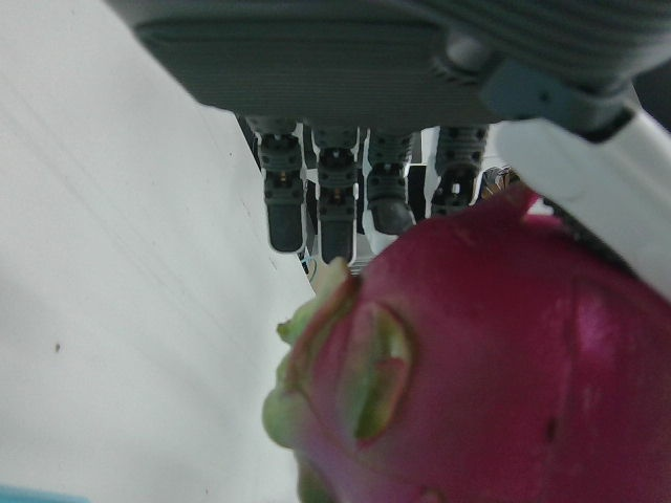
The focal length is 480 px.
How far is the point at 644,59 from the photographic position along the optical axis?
64mm

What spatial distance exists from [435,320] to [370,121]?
4.3 centimetres

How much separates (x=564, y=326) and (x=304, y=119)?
0.07 metres

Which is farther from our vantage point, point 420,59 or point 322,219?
point 322,219

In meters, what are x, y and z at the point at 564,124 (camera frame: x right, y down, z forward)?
(0.035, -0.020, 0.075)

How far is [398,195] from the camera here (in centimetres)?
21.8

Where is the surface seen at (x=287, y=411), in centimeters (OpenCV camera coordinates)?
(-1.0, 3.4, 10.1)

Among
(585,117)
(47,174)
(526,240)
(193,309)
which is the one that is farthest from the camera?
(193,309)

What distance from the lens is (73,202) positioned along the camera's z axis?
1.391 ft

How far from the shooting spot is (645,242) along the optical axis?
7.8cm

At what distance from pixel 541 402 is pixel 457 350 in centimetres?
1.6

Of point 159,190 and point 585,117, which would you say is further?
point 159,190

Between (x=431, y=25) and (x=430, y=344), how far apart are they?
54 millimetres

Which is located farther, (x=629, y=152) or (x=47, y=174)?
(x=47, y=174)

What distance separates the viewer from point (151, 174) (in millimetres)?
537

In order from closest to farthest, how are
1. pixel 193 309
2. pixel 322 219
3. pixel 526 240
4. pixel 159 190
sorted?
pixel 526 240 < pixel 322 219 < pixel 159 190 < pixel 193 309

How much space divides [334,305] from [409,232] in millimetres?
23

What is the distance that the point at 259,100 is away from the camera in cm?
9.6

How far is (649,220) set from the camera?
76 mm

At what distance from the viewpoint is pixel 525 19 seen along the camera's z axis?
0.06 meters

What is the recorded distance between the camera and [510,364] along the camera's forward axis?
84 millimetres

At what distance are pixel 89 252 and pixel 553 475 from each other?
0.44 metres

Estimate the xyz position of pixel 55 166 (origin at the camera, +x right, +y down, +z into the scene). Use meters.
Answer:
(-0.237, -0.070, 0.407)
